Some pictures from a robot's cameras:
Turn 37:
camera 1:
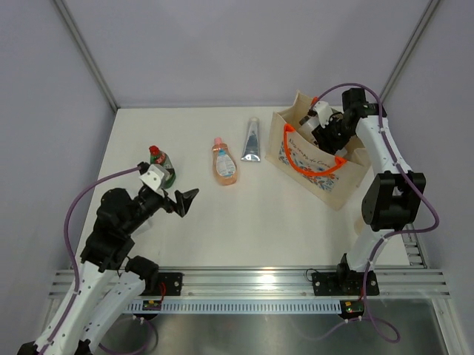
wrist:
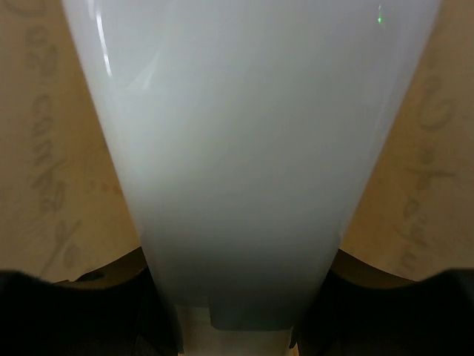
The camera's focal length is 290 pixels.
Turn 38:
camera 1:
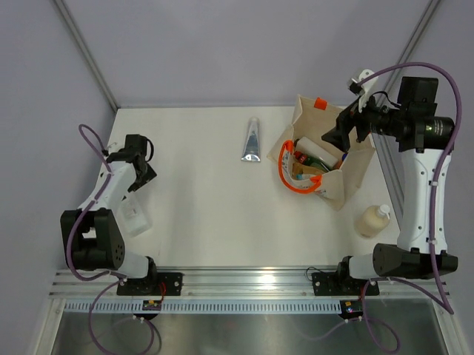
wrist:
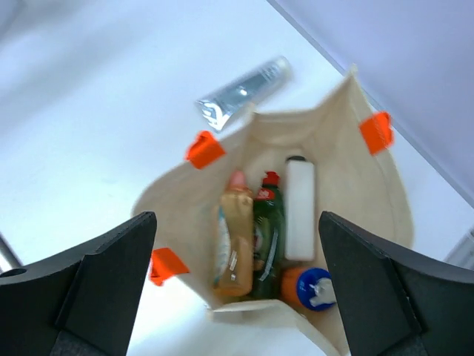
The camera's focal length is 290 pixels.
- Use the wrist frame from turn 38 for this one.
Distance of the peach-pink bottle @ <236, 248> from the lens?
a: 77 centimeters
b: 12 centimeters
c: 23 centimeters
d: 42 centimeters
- d: 42 centimeters
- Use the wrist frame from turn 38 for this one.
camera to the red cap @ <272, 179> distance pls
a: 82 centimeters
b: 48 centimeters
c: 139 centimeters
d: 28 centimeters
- b: 48 centimeters
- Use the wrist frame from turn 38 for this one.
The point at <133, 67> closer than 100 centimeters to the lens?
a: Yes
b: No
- a: Yes
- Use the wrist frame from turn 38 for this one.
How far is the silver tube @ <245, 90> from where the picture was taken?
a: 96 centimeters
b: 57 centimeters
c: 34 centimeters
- b: 57 centimeters
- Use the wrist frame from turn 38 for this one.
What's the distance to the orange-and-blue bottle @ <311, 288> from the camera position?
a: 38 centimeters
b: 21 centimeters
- a: 38 centimeters
